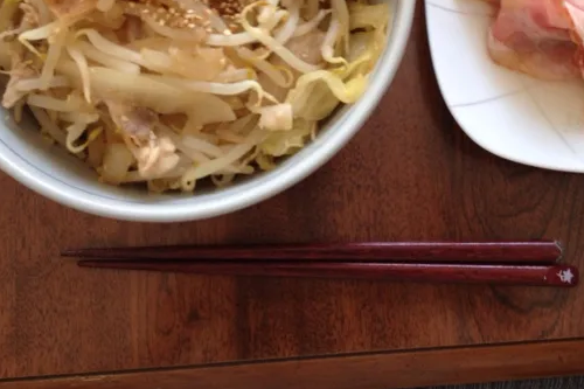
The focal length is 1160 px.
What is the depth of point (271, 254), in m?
0.51
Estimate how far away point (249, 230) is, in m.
0.52
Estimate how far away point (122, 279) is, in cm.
51.0
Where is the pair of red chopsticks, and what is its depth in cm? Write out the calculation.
Location: (353, 262)
Edges: (65, 255), (577, 272)
Apparent size = sqrt((577 - 65)**2 + (272 - 255)**2) = 512 px
Physical size ~ 22.8 cm
Distance = focal length * physical size / apparent size = 1160 * 22.8 / 512 = 51.7 cm
